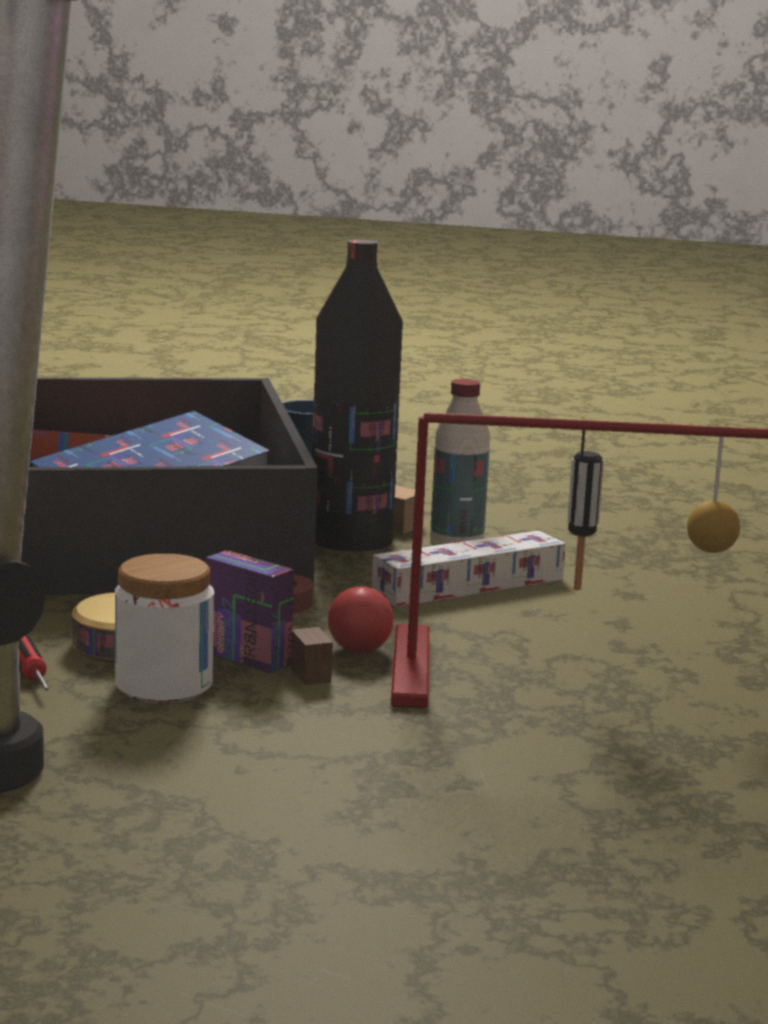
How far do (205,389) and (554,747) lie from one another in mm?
793

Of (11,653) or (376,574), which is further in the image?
(376,574)

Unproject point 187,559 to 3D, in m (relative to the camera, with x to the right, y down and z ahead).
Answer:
(-0.157, 0.038, 1.306)

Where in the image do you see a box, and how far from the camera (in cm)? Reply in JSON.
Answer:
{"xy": [471, 567], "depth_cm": 155.2}

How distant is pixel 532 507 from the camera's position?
186.1cm

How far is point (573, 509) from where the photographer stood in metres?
1.328

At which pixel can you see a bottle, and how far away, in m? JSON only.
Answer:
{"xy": [357, 407], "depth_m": 1.633}

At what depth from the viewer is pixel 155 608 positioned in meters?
1.254

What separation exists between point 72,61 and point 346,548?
3321 millimetres

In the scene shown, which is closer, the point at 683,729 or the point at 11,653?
the point at 11,653

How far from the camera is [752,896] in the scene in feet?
3.389

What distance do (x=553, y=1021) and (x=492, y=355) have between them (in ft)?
6.274

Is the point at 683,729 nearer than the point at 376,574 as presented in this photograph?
Yes

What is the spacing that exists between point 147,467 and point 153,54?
3326 mm

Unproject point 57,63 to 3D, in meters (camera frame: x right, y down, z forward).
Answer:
(-0.207, -0.285, 1.037)

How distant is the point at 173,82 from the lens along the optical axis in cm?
457.1

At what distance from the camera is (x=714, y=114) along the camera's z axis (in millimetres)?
4316

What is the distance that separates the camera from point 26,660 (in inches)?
51.64

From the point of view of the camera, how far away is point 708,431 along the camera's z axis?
4.273 ft
